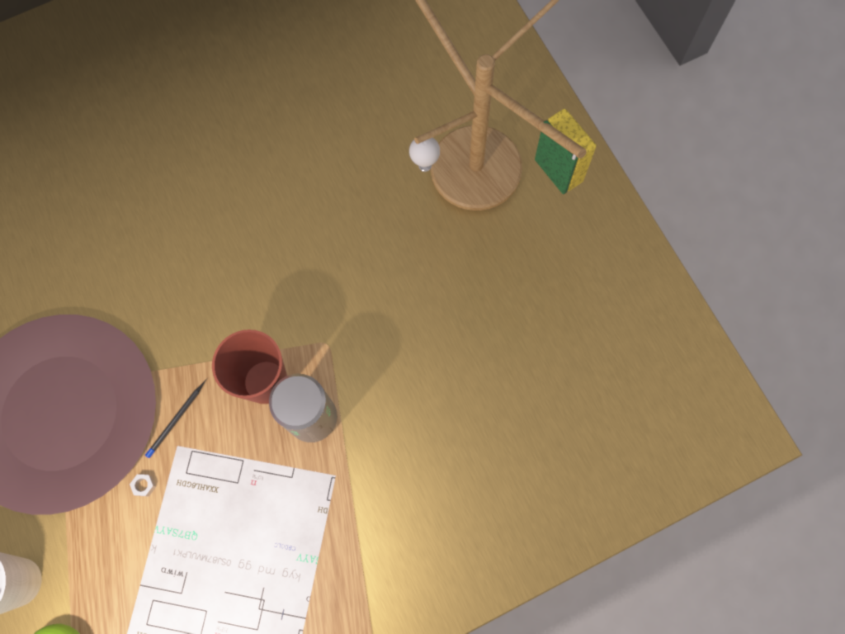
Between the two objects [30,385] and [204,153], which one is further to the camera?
[204,153]

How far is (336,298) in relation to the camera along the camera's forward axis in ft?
3.627

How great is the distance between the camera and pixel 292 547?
1013 millimetres

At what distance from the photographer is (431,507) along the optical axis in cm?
102.6

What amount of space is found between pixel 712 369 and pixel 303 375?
20.99 inches

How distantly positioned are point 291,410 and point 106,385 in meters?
0.298

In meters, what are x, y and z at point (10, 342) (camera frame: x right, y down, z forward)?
(-0.548, 0.033, 1.081)

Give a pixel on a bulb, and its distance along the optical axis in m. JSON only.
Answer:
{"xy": [425, 153], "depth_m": 0.974}

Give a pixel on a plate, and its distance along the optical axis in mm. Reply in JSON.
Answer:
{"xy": [69, 412], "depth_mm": 1063}

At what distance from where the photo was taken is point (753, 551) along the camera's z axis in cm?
167.3

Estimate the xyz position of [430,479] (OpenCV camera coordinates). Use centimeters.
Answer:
(1.0, 20.7, 103.5)

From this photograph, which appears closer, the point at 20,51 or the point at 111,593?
the point at 111,593

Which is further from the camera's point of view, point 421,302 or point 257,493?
point 421,302

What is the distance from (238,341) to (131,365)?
178 millimetres

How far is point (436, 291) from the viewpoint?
3.625 feet

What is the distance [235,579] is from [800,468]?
49.29 inches

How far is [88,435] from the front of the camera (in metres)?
1.054

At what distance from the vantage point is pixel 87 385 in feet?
3.519

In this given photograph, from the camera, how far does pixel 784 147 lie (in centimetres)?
192.6
